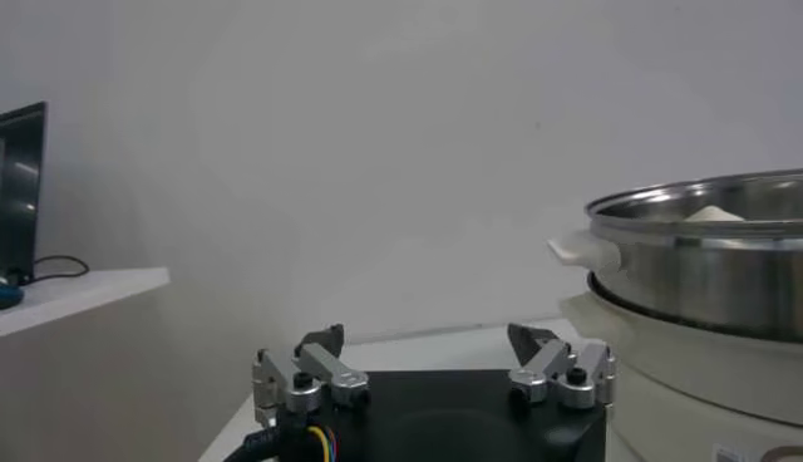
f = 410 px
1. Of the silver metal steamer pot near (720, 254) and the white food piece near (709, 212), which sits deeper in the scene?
The white food piece.
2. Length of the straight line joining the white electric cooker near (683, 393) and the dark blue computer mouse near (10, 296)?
57.8 centimetres.
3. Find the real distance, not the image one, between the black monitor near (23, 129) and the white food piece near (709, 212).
89.1 centimetres.
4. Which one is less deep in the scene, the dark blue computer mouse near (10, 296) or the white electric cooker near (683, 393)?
The white electric cooker.
